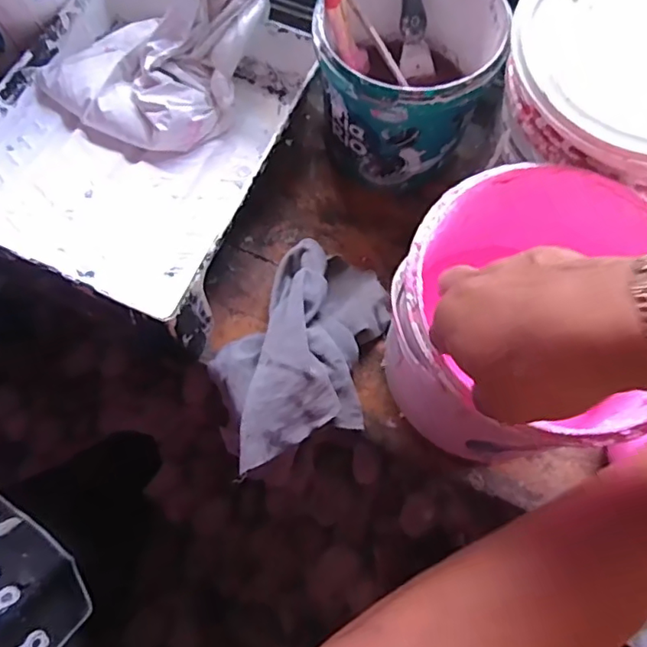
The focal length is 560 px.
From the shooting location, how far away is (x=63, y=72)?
56.2cm

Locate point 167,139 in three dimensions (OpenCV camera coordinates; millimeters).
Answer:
(-159, -189, 555)

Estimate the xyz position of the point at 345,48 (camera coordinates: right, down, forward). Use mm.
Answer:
(20, -259, 511)

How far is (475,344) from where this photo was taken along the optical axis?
0.253m

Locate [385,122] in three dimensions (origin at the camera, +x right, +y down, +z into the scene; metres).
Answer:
(0.053, -0.175, 0.478)

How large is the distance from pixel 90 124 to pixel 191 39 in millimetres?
136

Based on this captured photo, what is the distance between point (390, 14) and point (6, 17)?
39.5 cm

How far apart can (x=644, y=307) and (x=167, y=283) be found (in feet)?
1.333

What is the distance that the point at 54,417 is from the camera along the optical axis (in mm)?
1157

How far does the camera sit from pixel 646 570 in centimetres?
25.9

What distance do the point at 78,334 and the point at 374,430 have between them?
0.861m

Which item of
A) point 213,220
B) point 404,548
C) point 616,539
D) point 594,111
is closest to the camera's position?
point 616,539

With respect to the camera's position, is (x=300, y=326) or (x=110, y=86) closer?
(x=300, y=326)

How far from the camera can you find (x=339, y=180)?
58.6 centimetres

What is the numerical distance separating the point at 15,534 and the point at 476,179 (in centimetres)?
58.6

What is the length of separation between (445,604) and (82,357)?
41.91 inches

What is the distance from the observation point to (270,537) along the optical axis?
112.8cm

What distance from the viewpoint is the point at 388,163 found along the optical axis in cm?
53.7

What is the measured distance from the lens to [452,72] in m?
0.547

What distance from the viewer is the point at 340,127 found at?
0.523m

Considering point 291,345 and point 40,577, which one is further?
point 40,577

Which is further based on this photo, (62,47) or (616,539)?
(62,47)

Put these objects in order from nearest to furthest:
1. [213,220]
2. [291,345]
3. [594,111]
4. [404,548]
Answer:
[594,111] < [291,345] < [213,220] < [404,548]
